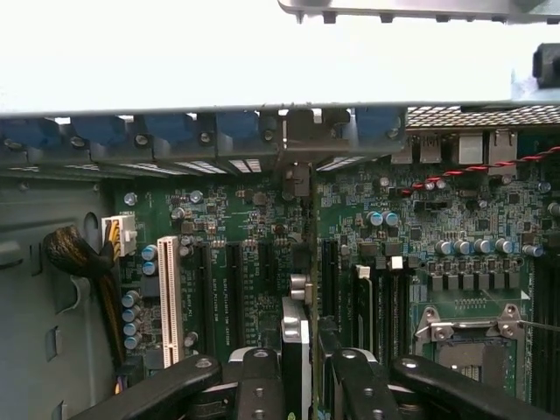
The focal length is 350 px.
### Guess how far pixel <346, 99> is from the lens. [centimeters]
Approx. 7.1 centimeters.

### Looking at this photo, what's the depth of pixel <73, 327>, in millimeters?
Approx. 182 millimeters.

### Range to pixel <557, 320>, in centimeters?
Approx. 23.2 centimeters.

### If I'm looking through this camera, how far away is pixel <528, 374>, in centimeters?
Approx. 23.5 centimeters.

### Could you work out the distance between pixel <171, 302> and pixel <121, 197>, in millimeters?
Approx. 74 millimeters.

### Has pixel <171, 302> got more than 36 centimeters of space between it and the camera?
No.

